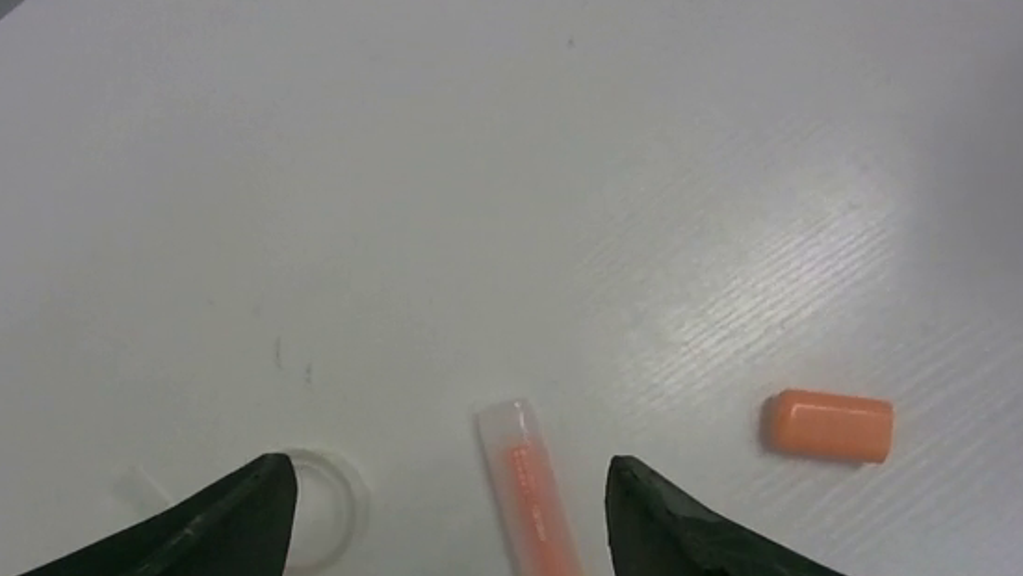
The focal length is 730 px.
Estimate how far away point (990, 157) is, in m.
0.276
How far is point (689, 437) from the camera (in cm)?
28.5
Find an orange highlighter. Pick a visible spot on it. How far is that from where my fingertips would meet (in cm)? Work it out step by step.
Where the fingertips would meet: at (446, 470), depth ≈ 14.9 cm
Orange highlighter: at (526, 493), depth ≈ 28.8 cm
Ahead = object depth − fingertip depth = 28.8 − 14.9 = 13.9 cm
Right of the fingertips ≈ 2.6 cm
Down from the fingertips ≈ 2.4 cm
Straight-line distance = √(ahead² + right² + down²) = √(13.9² + 2.6² + 2.4²) = 14.3 cm
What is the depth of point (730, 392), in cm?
28.4
